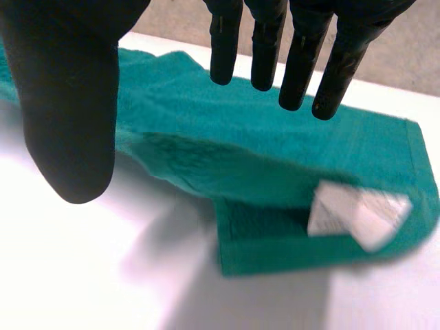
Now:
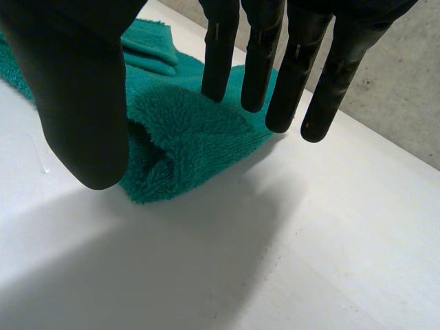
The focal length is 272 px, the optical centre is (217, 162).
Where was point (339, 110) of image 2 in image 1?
[316, 70]
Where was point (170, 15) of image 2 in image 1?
[131, 39]
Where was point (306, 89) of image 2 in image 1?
[278, 62]
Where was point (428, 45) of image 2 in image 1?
out of view
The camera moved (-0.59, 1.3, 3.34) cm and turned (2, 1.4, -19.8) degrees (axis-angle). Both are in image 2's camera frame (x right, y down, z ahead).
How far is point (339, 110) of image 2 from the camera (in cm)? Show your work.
Same point in image 1: (316, 70)
Lens distortion: small
Corrected for the turn = (316, 70) rotated by (-2, -1.4, 19.8) degrees = (331, 118)
Disparity in x = 331 - 339 = -8 px, too small to triangulate
Depth by eye ≈ 61.6 cm
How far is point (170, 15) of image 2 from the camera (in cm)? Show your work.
Same point in image 1: (131, 39)
Lens distortion: small
Corrected for the turn = (131, 39) rotated by (-2, -1.4, 19.8) degrees = (170, 27)
Disparity in y = 27 - 15 = 12 px
Pixels from centre = 27 - 162 = -135 px
Depth = (focal length · move down - pixels from centre · move ahead) / disparity = (272 · 1.3 - (-135) · 3.34) / 12 = (353.6 - (-450.9)) / 12 = 804.5 / 12 = 67.0 cm
